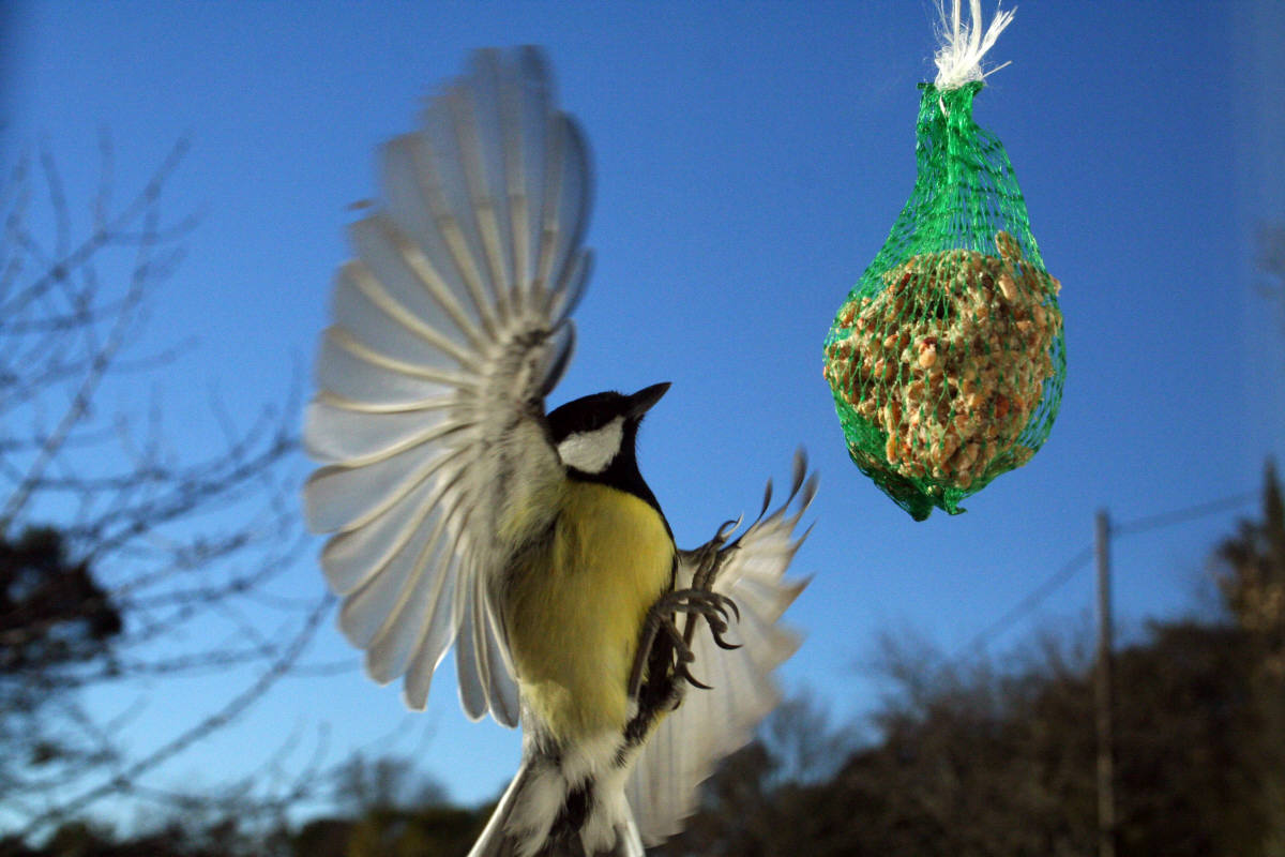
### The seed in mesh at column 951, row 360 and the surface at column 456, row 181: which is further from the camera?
the seed in mesh at column 951, row 360

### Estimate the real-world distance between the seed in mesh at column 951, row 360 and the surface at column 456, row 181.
approximately 5.1 inches

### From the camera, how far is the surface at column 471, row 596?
approximately 13.0 inches

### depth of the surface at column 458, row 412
approximately 11.8 inches

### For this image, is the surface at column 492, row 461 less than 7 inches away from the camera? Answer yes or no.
no

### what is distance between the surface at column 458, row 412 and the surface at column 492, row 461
approximately 0.6 inches

